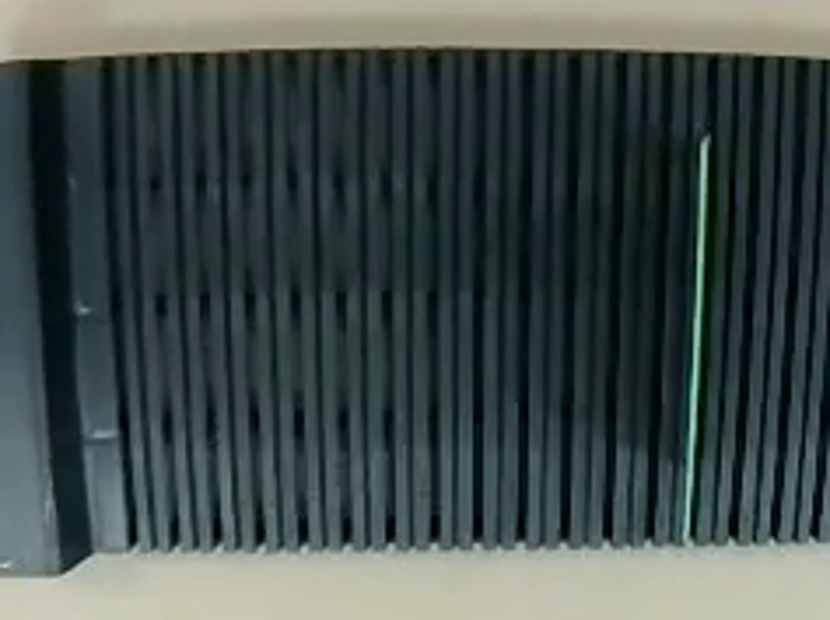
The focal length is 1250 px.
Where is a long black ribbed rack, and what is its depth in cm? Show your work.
Position in the image: (320, 310)
Endpoints: (612, 51), (625, 549)
Apparent size = sqrt((625 - 612)^2 + (549 - 51)^2) = 498 px
Real size ≈ 17.8 cm
Depth = focal length * real size / apparent size = 1250 * 17.8 / 498 = 44.7 cm
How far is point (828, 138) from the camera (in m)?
0.422
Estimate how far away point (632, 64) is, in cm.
41.1
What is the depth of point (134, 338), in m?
0.422
